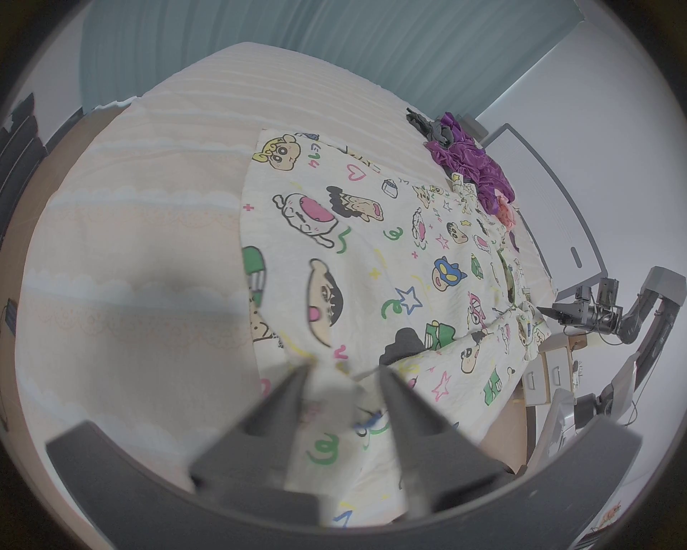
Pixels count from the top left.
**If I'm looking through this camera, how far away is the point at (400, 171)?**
The camera is 27.3 centimetres from the point at (400, 171).

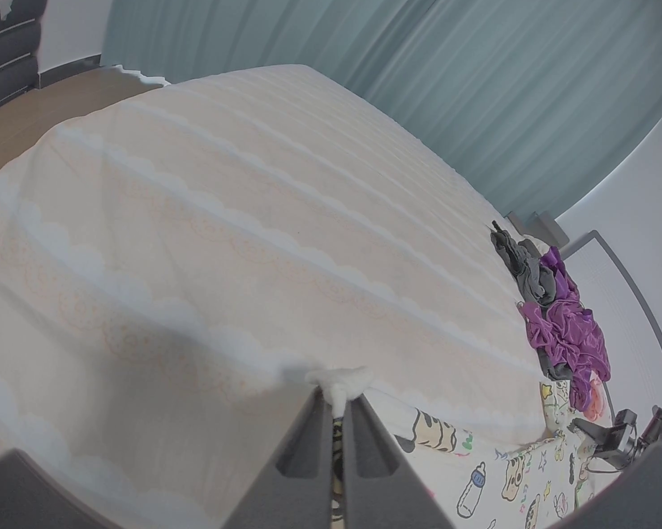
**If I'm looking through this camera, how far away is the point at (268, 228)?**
The camera is 15.8 centimetres from the point at (268, 228).

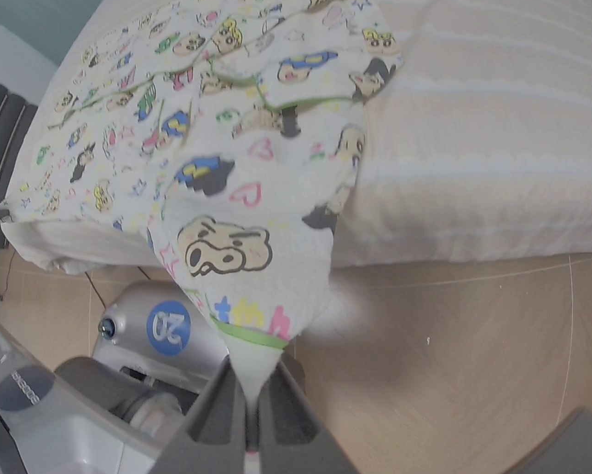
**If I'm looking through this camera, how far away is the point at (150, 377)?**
The camera is 34.8 centimetres from the point at (150, 377).

